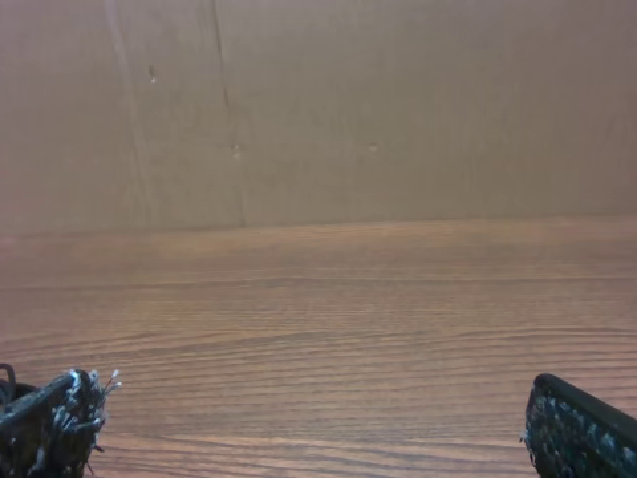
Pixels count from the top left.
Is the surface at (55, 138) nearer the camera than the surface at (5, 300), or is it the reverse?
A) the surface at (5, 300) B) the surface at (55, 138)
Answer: A) the surface at (5, 300)
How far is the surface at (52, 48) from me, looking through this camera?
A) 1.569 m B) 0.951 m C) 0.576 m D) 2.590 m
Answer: C) 0.576 m
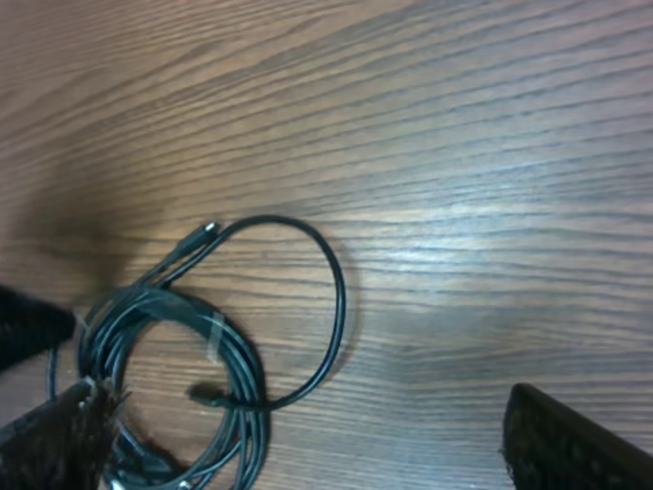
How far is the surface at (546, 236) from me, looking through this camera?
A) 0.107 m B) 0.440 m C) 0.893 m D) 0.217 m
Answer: D) 0.217 m
